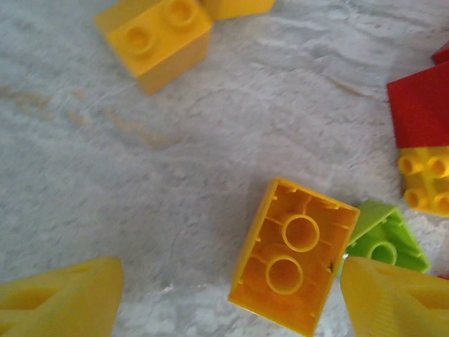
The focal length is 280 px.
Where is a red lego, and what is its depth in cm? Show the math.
Position in the image: (418, 95)
Opposite edges: (417, 73), (421, 146)
Span in pixels = √((421 - 417)² + (146 - 73)²) = 73 px
True span ≈ 3.1 cm
Depth = focal length × true span / span in pixels = 280 × 3.1 / 73 = 11.9 cm
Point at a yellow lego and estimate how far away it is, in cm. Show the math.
Position in the image: (307, 261)
Opposite edges: (267, 318), (315, 192)
Span in pixels = √((315 - 267)² + (318 - 192)²) = 135 px
True span ≈ 4.9 cm
Depth = focal length × true span / span in pixels = 280 × 4.9 / 135 = 10.2 cm
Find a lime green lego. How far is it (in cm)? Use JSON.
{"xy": [382, 238], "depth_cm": 11.8}
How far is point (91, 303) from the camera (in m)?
0.075
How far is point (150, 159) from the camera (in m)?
0.118
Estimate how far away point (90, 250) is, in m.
0.116
